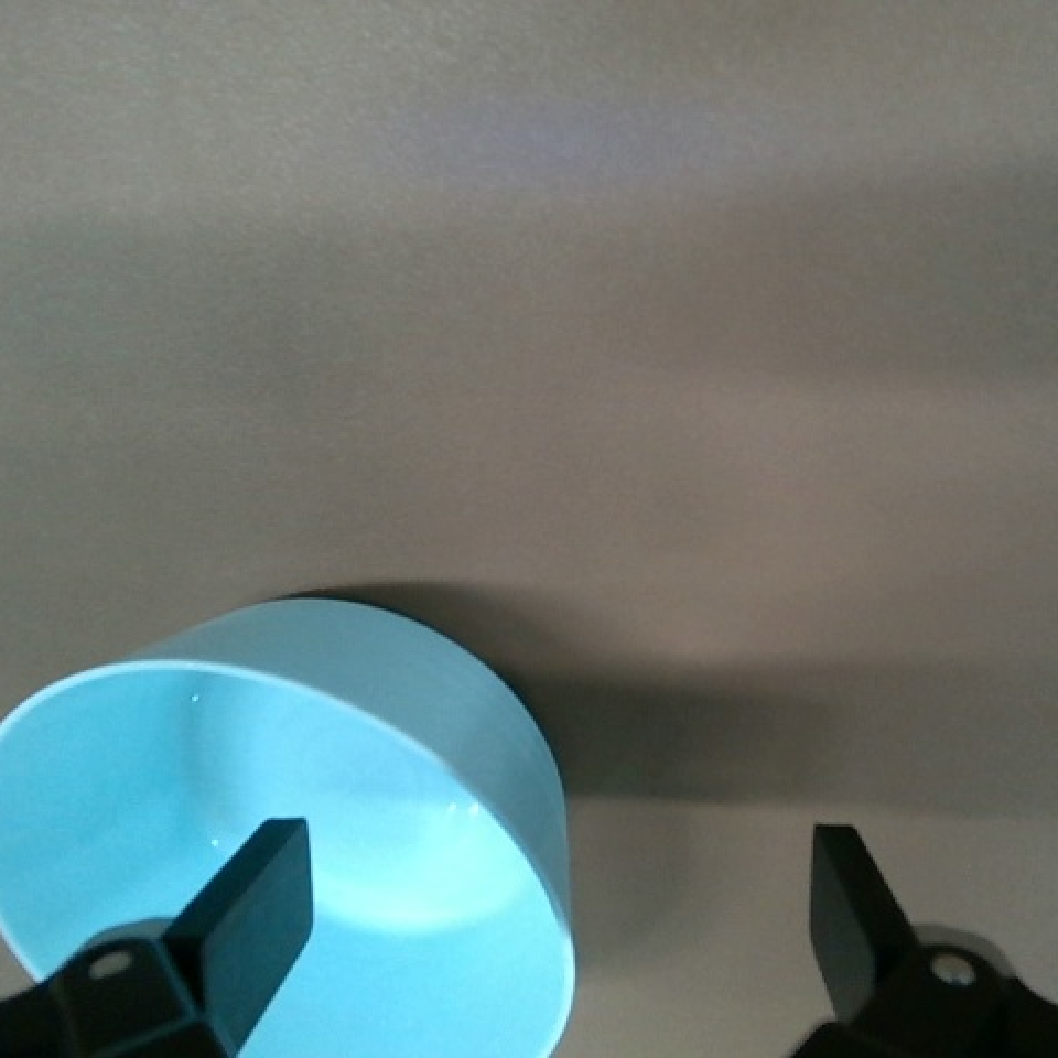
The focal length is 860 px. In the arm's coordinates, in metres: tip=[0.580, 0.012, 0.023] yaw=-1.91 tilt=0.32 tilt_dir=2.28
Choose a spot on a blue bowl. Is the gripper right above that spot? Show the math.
Blue bowl: pixel (177, 862)
Going straight down, the gripper lands at: (568, 842)
Offset right in the picture ≈ -0.100 m
Offset up in the picture ≈ -0.032 m
Picture right, in the arm's axes = (cos(yaw), sin(yaw)) = (cos(-1.91), sin(-1.91)) = (-0.333, -0.943)
Picture up, in the arm's axes = (-sin(yaw), cos(yaw)) = (0.943, -0.333)
Move = offset right × picture right + offset up × picture up = -0.100 × (-0.333, -0.943) + (-0.032) × (0.943, -0.333) = (0.003, 0.105) m
Goal = tip + move = (0.580, 0.012) + (0.003, 0.105) = (0.583, 0.117) m
Distance to move = √(0.003² + 0.105²) = 0.105 m
Lined up (within 0.02 m)? 0.105 ≥ 0.02, so no
